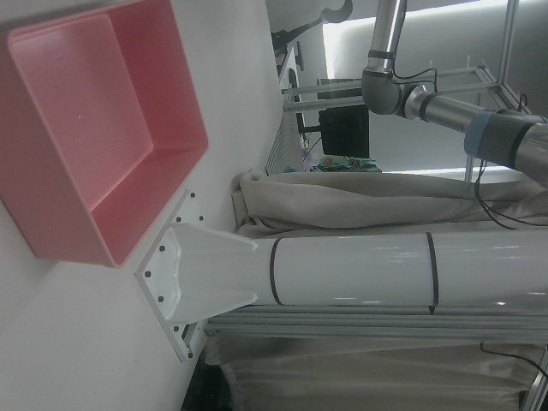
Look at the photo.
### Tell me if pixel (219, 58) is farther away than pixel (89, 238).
Yes

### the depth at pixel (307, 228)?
Approximately 41.6 inches

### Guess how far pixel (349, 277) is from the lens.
Approximately 25.2 inches

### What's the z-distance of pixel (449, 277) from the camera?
Approximately 23.7 inches

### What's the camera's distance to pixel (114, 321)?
Approximately 22.1 inches

